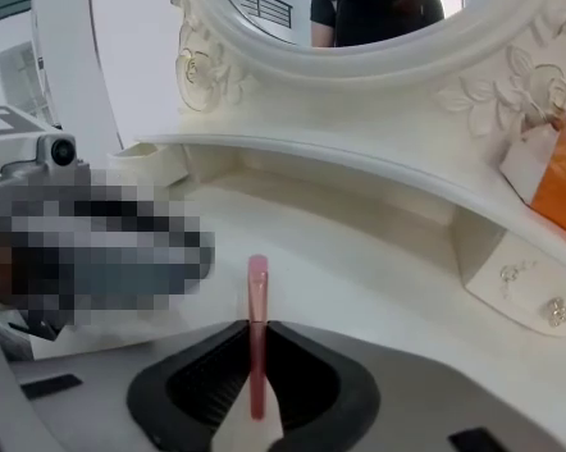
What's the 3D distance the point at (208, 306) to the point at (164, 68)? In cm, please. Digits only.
58.6
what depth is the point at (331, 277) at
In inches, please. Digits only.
6.7
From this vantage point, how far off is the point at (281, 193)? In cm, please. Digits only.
28.1
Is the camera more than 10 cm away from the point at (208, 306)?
yes
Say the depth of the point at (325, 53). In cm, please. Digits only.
18.4
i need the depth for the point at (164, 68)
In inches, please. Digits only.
14.5
